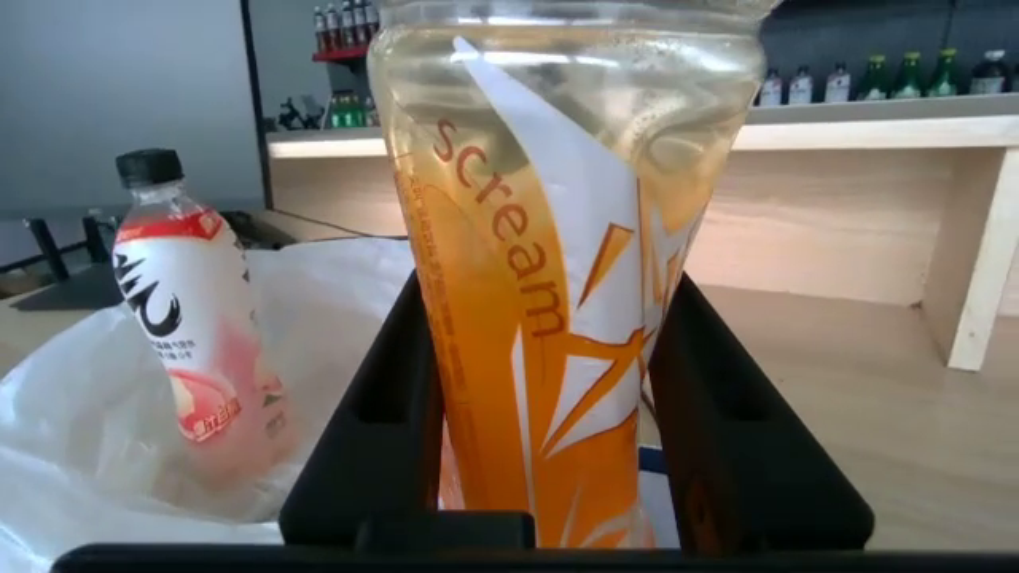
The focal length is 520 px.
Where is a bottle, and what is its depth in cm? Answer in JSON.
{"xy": [182, 276], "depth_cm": 29.1}
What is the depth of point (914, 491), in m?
0.287
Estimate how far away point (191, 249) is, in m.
0.293
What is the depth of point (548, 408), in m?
0.087
